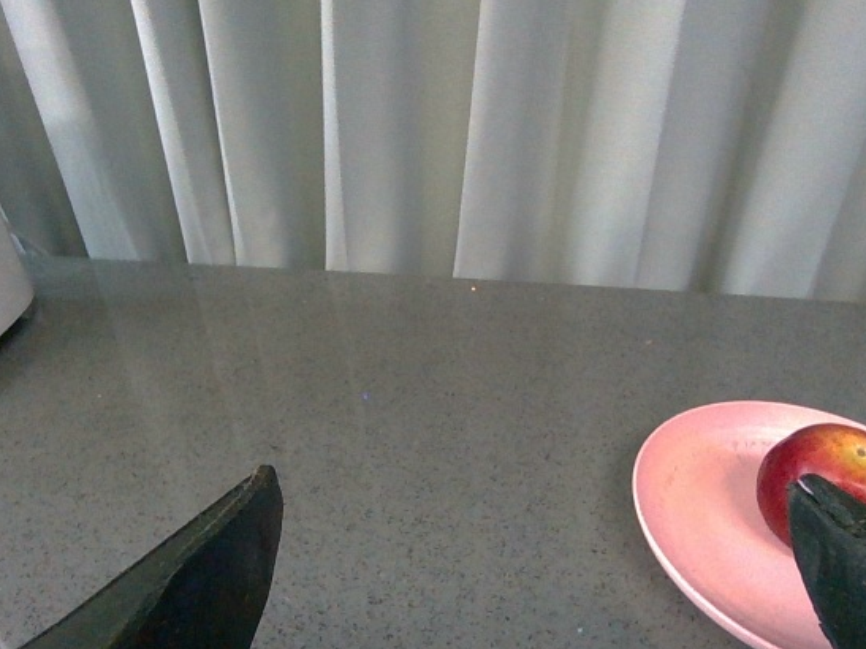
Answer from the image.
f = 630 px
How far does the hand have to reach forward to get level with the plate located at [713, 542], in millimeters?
210 millimeters
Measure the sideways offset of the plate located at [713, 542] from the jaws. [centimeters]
14.5 centimeters to the right
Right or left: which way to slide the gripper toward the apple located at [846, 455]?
right
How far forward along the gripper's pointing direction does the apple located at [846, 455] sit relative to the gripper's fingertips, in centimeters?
21.0 centimeters
